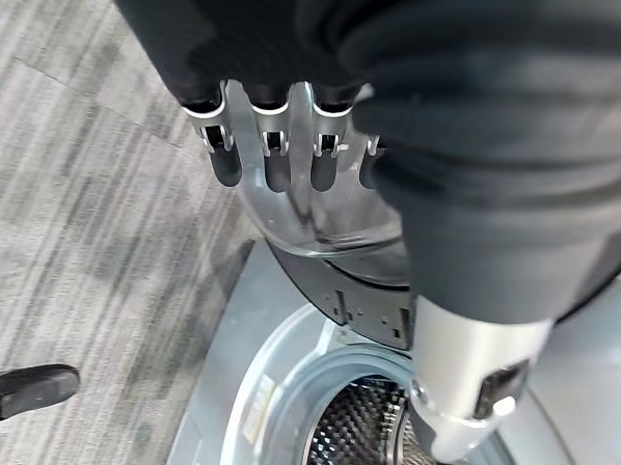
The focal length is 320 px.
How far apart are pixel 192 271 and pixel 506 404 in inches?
24.22

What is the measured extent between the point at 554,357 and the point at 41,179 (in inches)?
25.71

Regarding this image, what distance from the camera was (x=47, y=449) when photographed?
503 millimetres

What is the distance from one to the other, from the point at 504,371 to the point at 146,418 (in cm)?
69.8

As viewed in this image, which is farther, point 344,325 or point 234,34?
point 344,325

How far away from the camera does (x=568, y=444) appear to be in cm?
21.5

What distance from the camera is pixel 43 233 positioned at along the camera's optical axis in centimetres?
49.2

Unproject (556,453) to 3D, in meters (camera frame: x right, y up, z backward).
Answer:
(0.177, -0.159, -0.219)

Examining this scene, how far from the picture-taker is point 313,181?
6.96 inches

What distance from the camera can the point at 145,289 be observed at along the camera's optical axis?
576mm

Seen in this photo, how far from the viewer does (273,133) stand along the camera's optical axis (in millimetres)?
149

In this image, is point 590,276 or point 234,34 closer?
point 234,34

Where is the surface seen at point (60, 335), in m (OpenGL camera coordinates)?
(-0.388, -0.161, -0.509)

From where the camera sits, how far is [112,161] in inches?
21.15

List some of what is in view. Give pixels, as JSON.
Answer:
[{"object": "drum", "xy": [360, 441]}]

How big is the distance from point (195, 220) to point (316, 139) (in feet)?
1.713

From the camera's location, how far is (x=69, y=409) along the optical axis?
519 millimetres

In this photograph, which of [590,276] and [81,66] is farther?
[81,66]
